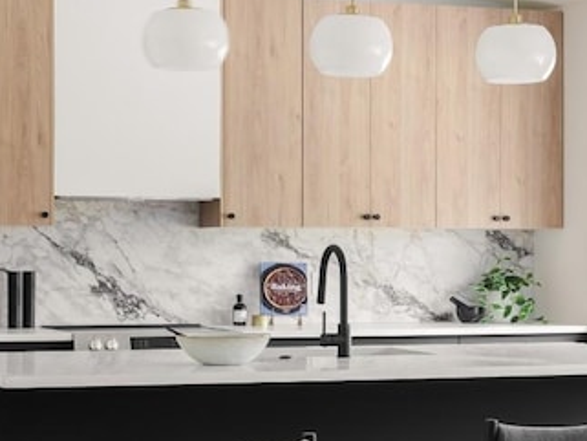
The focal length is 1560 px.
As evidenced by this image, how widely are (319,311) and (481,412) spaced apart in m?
2.70

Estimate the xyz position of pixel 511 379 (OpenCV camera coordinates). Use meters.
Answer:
(0.70, 0.51, 4.98)

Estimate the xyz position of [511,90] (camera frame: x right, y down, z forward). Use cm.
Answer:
(106, -63, 757)

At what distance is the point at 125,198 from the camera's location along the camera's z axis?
7130 millimetres

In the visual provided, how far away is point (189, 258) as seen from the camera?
740 cm

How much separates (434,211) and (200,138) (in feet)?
3.96

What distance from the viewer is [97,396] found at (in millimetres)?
4553

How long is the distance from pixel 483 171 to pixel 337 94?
2.73 ft

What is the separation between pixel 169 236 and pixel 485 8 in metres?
1.91

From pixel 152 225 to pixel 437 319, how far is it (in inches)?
61.2

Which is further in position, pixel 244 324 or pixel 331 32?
pixel 244 324

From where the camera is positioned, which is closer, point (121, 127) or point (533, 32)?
point (533, 32)

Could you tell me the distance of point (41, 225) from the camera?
6974 millimetres

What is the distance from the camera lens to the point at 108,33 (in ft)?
22.6

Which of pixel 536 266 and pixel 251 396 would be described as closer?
pixel 251 396

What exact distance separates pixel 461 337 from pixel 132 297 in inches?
60.7

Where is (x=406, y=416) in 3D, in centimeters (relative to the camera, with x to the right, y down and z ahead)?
(35, 61, 486)

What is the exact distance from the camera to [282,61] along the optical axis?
7.19 meters

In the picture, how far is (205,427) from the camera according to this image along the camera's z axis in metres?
4.66

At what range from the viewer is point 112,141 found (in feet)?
22.6

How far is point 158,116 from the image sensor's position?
6967 mm
